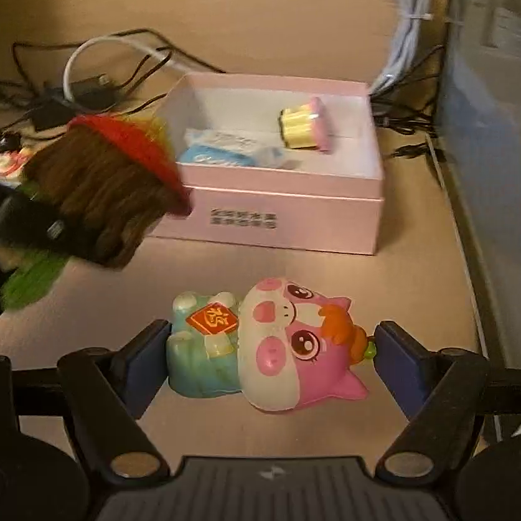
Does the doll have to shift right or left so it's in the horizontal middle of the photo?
right

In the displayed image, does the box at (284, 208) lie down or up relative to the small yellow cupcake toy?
down

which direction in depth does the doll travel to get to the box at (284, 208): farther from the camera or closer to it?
farther

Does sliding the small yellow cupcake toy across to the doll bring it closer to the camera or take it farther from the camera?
closer

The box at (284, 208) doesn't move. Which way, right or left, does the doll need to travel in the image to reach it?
right

